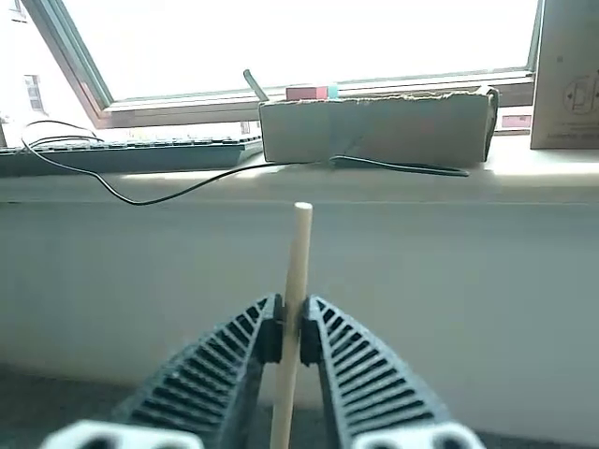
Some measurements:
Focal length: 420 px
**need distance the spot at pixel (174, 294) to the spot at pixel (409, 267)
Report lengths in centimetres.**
26.2 cm

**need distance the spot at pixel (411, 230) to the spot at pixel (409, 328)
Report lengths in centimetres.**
10.2 cm

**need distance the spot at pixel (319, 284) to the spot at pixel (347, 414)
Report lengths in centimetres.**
33.8 cm

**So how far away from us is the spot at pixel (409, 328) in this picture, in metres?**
0.408 m

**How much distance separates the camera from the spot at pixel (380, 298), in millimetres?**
406 mm

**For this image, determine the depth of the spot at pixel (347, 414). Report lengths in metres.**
0.082 m

